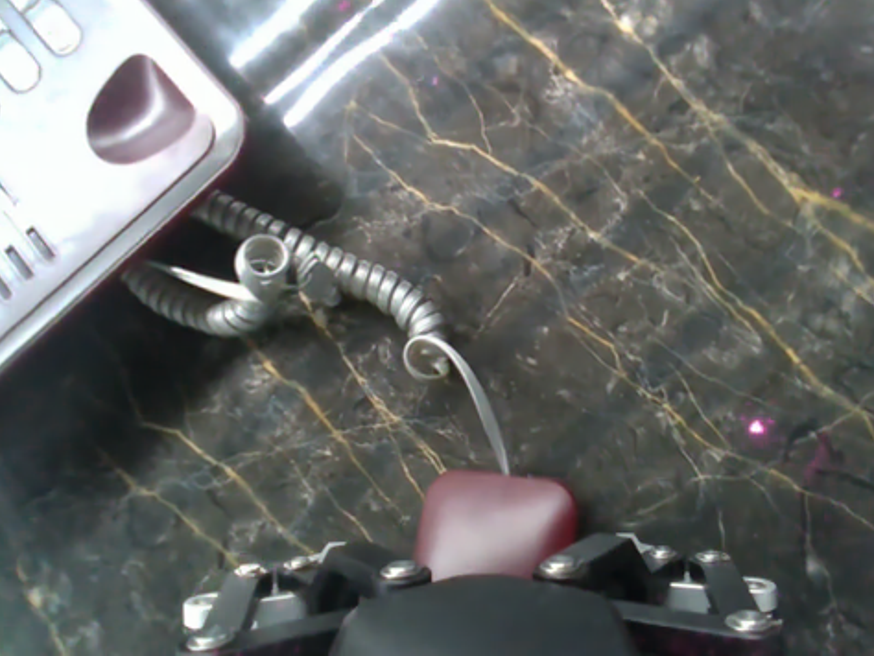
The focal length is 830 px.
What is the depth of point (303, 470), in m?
0.284
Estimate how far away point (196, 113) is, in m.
0.264
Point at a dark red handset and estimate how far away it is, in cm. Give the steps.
Position in the image: (496, 518)
Endpoints: (421, 525), (576, 525)
Apparent size = 576 − 421 = 155 px
Real size ≈ 4.6 cm
Distance from the camera = focal length × real size ÷ apparent size = 830 × 4.6 ÷ 155 = 24.6 cm
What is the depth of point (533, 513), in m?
0.244
